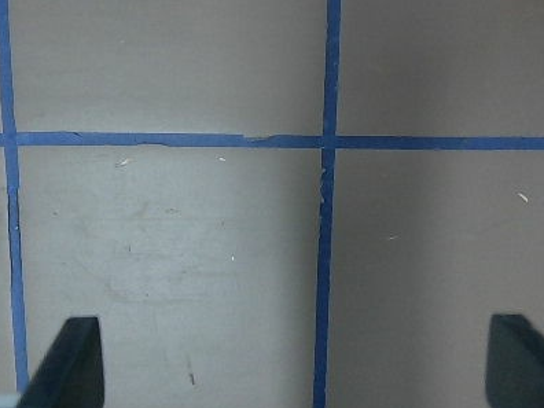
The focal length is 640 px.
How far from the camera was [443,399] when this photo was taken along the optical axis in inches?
20.95

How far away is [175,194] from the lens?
0.489m

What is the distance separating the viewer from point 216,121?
1.564ft

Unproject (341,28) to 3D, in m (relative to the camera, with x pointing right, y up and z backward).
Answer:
(0.050, 0.127, -0.462)

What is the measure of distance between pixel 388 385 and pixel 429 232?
0.130 metres

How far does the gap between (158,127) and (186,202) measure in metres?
0.061

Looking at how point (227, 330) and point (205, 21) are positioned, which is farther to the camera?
point (227, 330)

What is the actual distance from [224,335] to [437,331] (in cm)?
16.8

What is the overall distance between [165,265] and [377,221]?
0.549 feet

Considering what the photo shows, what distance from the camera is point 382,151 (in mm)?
484

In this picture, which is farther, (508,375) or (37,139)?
(37,139)

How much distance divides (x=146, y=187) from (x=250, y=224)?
0.085 metres

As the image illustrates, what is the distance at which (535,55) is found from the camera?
1.537 ft

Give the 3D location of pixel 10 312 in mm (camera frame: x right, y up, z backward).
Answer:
(-209, -87, -510)

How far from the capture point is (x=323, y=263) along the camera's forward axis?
504 mm

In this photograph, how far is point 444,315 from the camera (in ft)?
1.691

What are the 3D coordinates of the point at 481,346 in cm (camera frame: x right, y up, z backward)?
(16.6, -11.3, -52.2)

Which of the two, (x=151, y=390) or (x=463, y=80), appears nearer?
(x=463, y=80)

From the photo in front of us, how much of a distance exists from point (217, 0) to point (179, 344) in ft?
0.881

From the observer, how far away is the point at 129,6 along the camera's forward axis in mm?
456

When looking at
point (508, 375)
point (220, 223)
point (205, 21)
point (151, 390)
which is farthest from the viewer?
point (151, 390)

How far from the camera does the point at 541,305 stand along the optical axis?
514mm

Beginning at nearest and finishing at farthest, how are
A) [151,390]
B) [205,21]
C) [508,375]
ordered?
[508,375] → [205,21] → [151,390]
